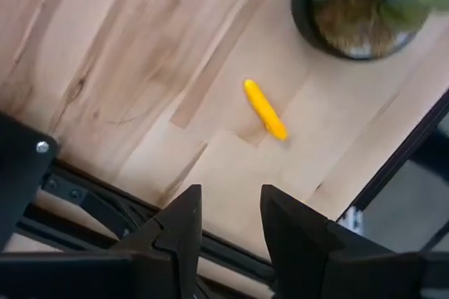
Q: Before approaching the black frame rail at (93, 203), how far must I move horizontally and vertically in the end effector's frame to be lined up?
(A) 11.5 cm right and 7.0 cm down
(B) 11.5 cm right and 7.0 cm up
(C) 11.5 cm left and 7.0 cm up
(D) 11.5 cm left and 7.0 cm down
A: D
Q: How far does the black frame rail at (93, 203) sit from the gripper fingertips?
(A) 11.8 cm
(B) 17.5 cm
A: B
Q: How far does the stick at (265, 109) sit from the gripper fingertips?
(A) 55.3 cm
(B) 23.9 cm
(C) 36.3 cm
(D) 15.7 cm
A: D
